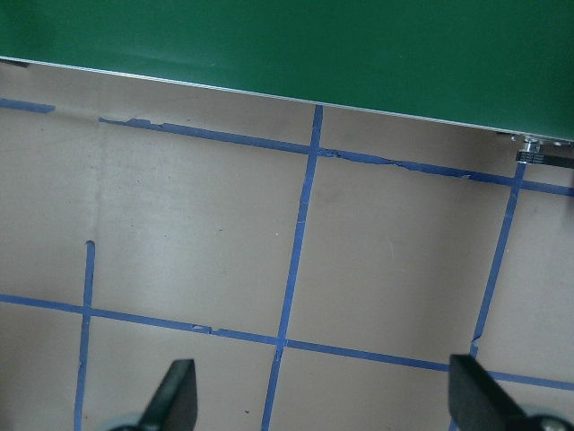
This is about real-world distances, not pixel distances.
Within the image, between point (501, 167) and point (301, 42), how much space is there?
0.888 feet

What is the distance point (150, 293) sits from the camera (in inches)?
20.33

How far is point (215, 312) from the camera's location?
51.9cm

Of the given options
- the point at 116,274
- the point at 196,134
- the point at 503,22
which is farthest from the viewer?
the point at 116,274

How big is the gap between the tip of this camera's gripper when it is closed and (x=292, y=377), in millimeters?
400

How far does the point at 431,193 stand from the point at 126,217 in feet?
1.192

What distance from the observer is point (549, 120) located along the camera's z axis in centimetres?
39.9

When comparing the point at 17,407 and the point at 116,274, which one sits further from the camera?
the point at 17,407

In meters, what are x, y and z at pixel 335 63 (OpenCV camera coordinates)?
(0.044, -0.144, 0.394)

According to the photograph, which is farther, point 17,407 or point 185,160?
point 17,407

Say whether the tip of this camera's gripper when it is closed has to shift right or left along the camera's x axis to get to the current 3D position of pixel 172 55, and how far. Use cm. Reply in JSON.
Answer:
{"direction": "left", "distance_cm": 12.2}

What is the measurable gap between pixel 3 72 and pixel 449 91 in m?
0.488

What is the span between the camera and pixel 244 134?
1.572ft

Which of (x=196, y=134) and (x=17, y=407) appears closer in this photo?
(x=196, y=134)

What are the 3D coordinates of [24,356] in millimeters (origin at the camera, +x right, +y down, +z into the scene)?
(-341, 183, 536)

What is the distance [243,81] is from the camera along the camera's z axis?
1.308 ft

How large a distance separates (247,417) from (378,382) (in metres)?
0.175

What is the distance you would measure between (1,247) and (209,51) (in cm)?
35.8

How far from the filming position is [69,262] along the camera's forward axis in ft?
1.679

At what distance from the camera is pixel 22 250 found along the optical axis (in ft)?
1.674

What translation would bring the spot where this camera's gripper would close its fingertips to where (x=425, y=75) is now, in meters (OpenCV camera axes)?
(0.118, -0.190, 0.235)

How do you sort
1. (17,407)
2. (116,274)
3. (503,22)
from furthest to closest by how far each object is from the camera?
(17,407) > (116,274) > (503,22)

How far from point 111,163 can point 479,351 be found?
502 millimetres

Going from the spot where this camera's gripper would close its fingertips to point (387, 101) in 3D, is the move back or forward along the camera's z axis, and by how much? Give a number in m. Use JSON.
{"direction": "forward", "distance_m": 0.240}

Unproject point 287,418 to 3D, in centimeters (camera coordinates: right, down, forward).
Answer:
(-0.2, 26.4, 54.2)

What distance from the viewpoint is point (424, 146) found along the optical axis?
18.79 inches

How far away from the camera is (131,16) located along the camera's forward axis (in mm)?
391
